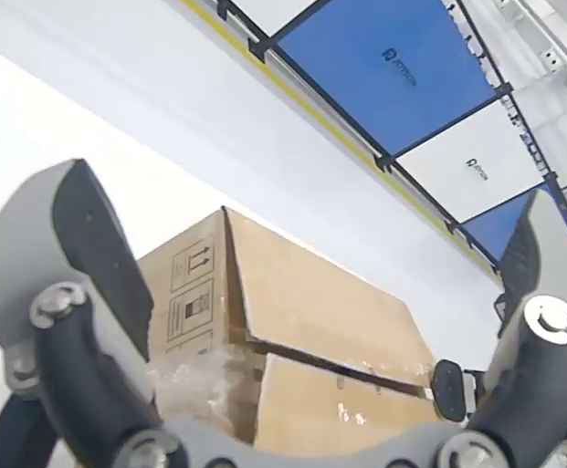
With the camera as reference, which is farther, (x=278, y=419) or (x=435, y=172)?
(x=435, y=172)

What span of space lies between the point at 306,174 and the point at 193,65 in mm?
863

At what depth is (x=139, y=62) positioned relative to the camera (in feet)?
5.627

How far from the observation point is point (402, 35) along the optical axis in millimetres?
2576

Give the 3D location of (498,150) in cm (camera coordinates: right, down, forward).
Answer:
(183.1, -69.6, 354.2)

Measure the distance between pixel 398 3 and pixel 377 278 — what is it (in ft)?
5.410

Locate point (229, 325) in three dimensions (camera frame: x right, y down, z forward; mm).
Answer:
(-35, 60, 303)

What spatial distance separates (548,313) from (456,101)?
11.128 ft

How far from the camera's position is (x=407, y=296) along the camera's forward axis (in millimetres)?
2892

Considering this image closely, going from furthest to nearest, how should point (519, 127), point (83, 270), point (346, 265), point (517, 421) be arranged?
point (519, 127) > point (346, 265) > point (83, 270) > point (517, 421)

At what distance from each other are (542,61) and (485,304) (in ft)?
12.072

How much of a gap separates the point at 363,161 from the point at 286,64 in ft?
3.310

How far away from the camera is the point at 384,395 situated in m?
0.389

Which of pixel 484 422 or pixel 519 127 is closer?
pixel 484 422

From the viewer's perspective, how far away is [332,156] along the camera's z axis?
2.871 metres

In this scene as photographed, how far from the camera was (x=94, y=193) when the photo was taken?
4.11 inches

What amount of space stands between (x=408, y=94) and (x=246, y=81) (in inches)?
50.55

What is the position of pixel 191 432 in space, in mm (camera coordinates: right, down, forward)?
(-14, 30, 71)

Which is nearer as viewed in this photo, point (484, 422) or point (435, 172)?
point (484, 422)

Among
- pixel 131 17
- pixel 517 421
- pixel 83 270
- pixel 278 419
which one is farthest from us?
pixel 131 17

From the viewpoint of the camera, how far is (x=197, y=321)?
320mm

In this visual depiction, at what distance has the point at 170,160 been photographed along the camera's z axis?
5.399 ft

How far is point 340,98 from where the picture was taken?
2985 mm
